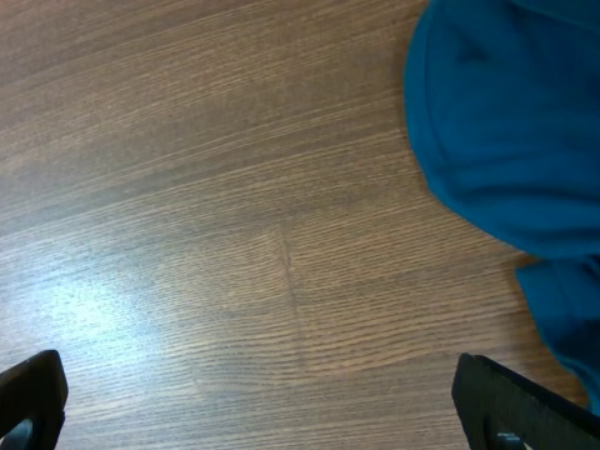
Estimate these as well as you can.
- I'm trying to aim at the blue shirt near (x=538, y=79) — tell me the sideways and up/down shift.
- You'd go 15 centimetres to the right and 5 centimetres up.
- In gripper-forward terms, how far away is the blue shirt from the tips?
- 17 centimetres from the fingertips.
